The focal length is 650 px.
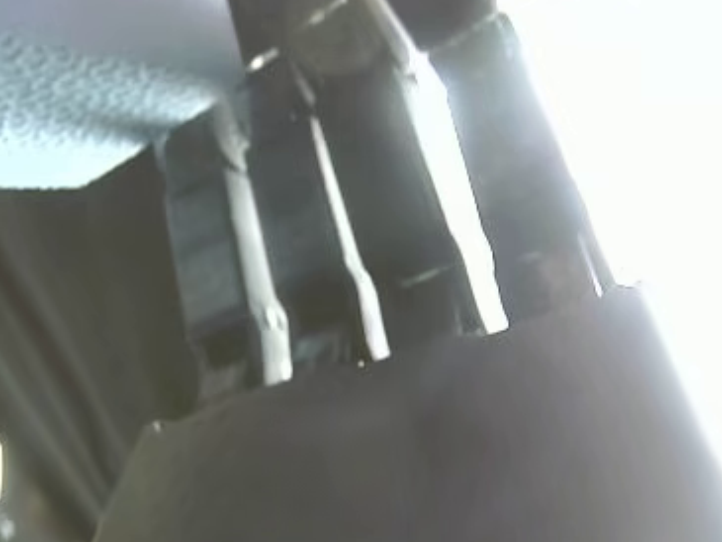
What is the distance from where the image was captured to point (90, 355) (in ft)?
2.814

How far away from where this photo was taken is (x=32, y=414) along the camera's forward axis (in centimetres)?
81.1

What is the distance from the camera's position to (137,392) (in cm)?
88.0

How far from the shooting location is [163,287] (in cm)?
92.2

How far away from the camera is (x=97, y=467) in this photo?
33.05 inches

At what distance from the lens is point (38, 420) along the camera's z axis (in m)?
0.812

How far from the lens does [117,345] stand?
0.878 meters

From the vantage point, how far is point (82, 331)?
33.77 inches

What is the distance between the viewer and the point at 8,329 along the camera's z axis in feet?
2.666
